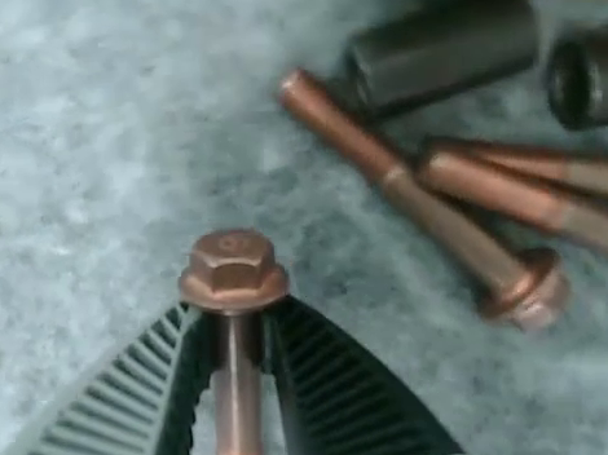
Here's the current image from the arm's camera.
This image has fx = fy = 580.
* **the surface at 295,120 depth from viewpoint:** 13.6 centimetres.
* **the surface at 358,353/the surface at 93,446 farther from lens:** The surface at 358,353.
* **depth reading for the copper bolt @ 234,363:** 12.1 centimetres.
